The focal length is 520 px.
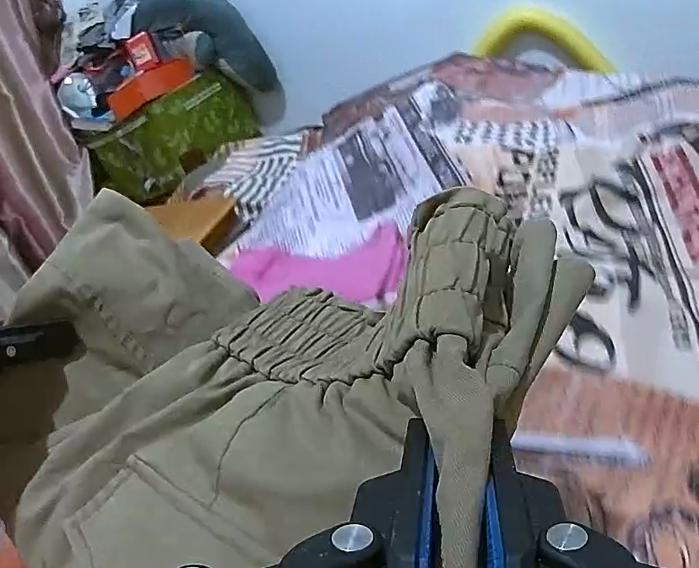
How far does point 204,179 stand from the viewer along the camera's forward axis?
111.7 cm

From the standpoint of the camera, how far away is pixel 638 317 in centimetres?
31.5

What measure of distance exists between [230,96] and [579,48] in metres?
1.122

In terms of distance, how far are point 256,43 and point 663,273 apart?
1.547 m

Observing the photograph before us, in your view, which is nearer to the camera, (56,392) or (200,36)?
(56,392)

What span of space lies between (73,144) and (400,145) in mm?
1453

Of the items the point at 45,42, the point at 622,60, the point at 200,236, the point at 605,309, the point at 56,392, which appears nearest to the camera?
the point at 56,392

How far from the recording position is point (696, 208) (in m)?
0.384

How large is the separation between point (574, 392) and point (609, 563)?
26.2 centimetres

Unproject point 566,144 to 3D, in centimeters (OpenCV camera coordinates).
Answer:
(23.6, -15.9, 53.3)

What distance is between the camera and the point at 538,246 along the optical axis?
144 millimetres

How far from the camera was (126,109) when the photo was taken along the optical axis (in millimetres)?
1443

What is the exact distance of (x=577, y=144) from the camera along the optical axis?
524 millimetres

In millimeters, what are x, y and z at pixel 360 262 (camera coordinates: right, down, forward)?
(10, -19, 485)

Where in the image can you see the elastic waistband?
[313,333]

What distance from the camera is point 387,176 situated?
652mm

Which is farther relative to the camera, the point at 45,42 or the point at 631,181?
the point at 45,42

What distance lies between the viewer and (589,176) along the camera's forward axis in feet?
1.588
